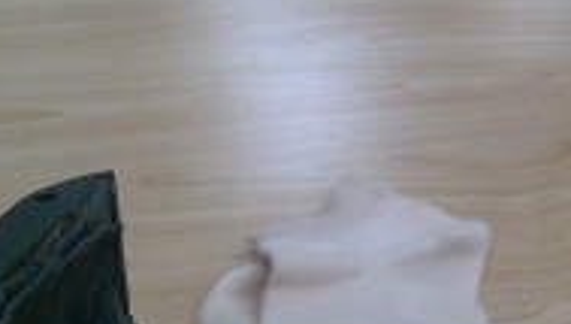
Need depth of point 536,22 from the camera. Use centimetres. Just the number. -> 42.6
Where along the depth axis is point 216,25, counting from the camera in centimetres? Just the number. -> 39.1
Distance between point 80,192 and point 418,7 please
Use centimetres. Just the number. -> 37.5
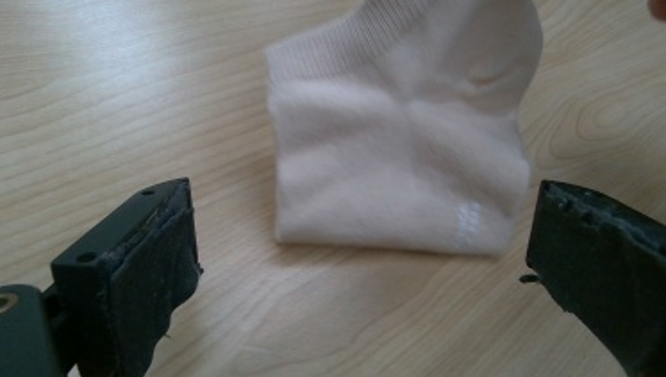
Need depth of point 181,236 from the camera. Use centimetres. Just the number. -> 8.5
Where along the depth axis is point 245,320, counting from the camera in centimetres? Just the number. -> 11.1
Distance between point 181,236 and point 609,150 please
Use centimetres. Just the number. -> 22.3
